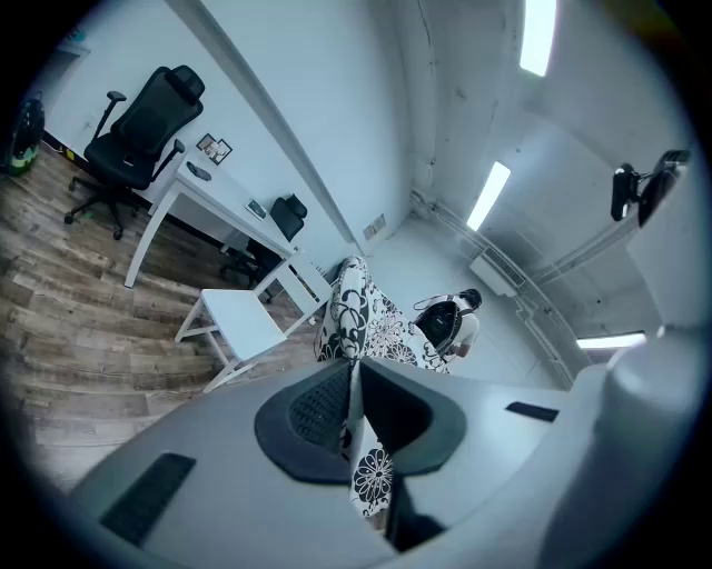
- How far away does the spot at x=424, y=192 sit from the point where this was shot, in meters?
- 2.108 m
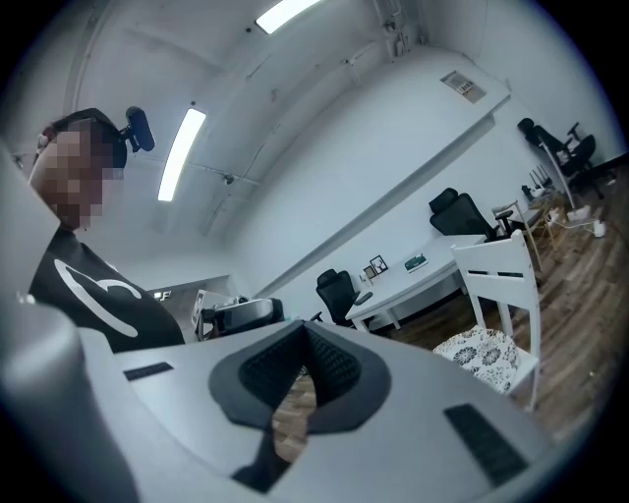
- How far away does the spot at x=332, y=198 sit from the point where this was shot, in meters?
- 1.767 m
